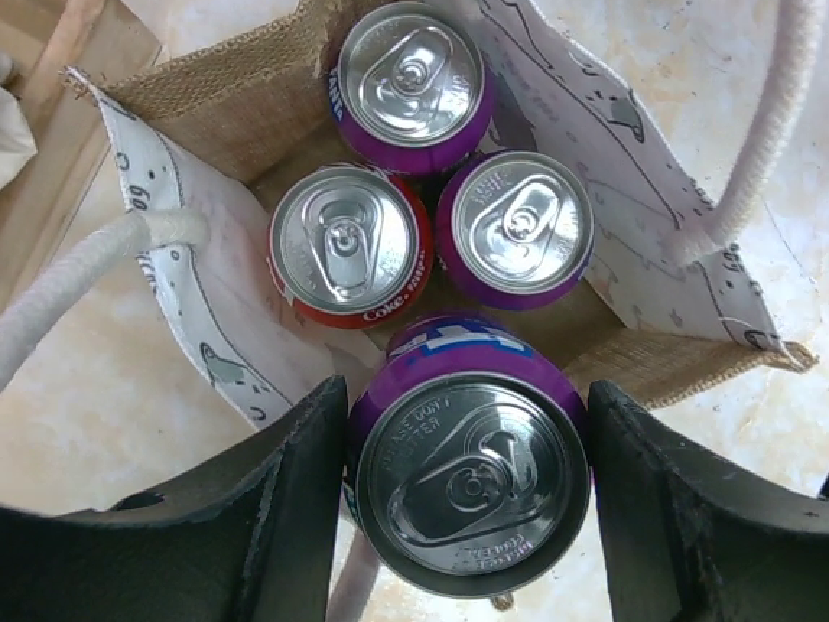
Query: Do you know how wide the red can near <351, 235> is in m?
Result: roughly 0.06 m
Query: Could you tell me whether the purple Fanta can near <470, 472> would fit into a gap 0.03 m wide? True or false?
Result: false
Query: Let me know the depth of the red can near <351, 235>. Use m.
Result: Estimated at 0.21 m.
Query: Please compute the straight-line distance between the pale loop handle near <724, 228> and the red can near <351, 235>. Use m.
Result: I get 0.12 m.
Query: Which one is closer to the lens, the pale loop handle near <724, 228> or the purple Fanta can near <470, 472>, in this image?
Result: The nearer one is the purple Fanta can.
